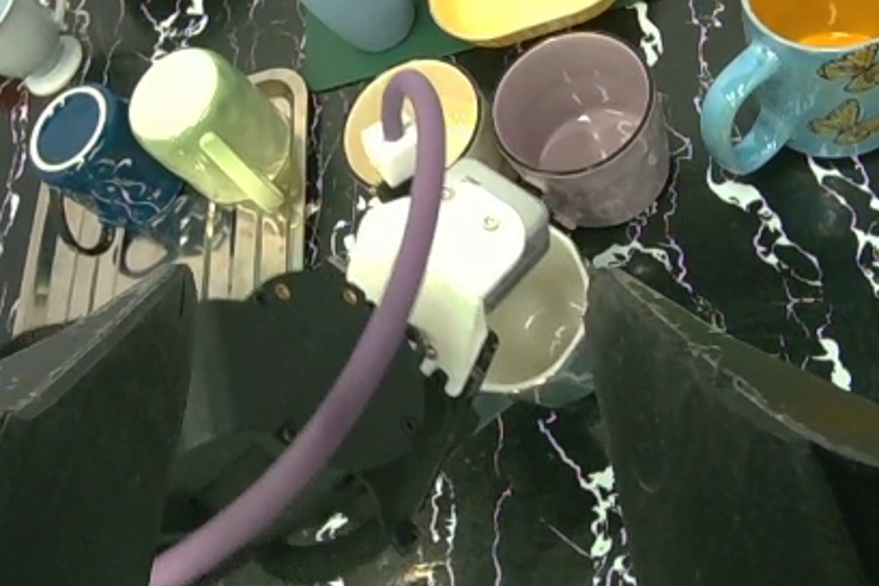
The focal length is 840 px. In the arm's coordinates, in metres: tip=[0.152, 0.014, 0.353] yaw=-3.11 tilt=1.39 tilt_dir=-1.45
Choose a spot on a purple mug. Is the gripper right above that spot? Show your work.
Purple mug: at (579, 114)
Going straight down, the gripper lands at: (686, 508)
Offset right in the image ≈ -0.022 m
Offset up in the image ≈ 0.221 m
Image right, in the arm's axes = (cos(yaw), sin(yaw)) = (cos(-3.11), sin(-3.11)) = (-1.000, -0.032)
Image up, in the arm's axes = (-sin(yaw), cos(yaw)) = (0.032, -1.000)
Move = offset right × image right + offset up × image up = -0.022 × (-1.000, -0.032) + 0.221 × (0.032, -1.000) = (0.029, -0.220) m
Target = tip + move = (0.152, 0.014) + (0.029, -0.220) = (0.181, -0.206) m
Length of the move = √(0.029² + (-0.220)²) = 0.222 m
Lined up (within 0.02 m)? 0.222 ≥ 0.02, so no
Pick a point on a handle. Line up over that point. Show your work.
Handle: at (254, 185)
Going straight down, the gripper lands at: (686, 508)
Offset right in the image ≈ -0.241 m
Offset up in the image ≈ 0.215 m
Image right, in the arm's axes = (cos(yaw), sin(yaw)) = (cos(-3.11), sin(-3.11)) = (-1.000, -0.032)
Image up, in the arm's axes = (-sin(yaw), cos(yaw)) = (0.032, -1.000)
Move = offset right × image right + offset up × image up = -0.241 × (-1.000, -0.032) + 0.215 × (0.032, -1.000) = (0.248, -0.207) m
Target = tip + move = (0.152, 0.014) + (0.248, -0.207) = (0.400, -0.193) m
Length of the move = √(0.248² + (-0.207)²) = 0.323 m
Lined up before moving (within 0.02 m)? 0.323 ≥ 0.02, so no
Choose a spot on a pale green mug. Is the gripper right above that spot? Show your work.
Pale green mug: at (203, 116)
Going straight down, the gripper lands at: (686, 508)
Offset right in the image ≈ -0.254 m
Offset up in the image ≈ 0.247 m
Image right, in the arm's axes = (cos(yaw), sin(yaw)) = (cos(-3.11), sin(-3.11)) = (-1.000, -0.032)
Image up, in the arm's axes = (-sin(yaw), cos(yaw)) = (0.032, -1.000)
Move = offset right × image right + offset up × image up = -0.254 × (-1.000, -0.032) + 0.247 × (0.032, -1.000) = (0.262, -0.239) m
Target = tip + move = (0.152, 0.014) + (0.262, -0.239) = (0.414, -0.225) m
Length of the move = √(0.262² + (-0.239)²) = 0.355 m
Lined up (within 0.02 m)? 0.355 ≥ 0.02, so no
